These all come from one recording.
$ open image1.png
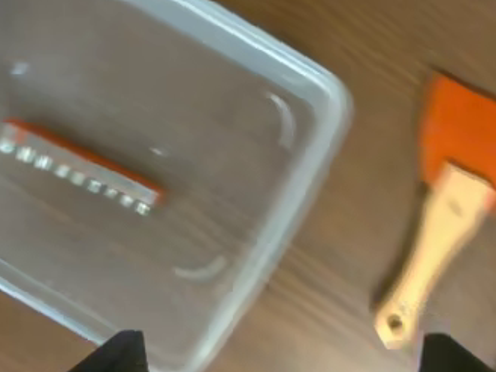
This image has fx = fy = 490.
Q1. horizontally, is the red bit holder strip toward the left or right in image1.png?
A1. Left.

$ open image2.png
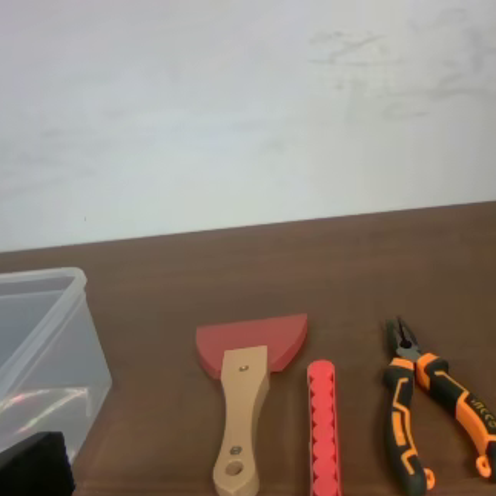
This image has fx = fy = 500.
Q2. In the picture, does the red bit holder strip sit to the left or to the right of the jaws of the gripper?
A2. Right.

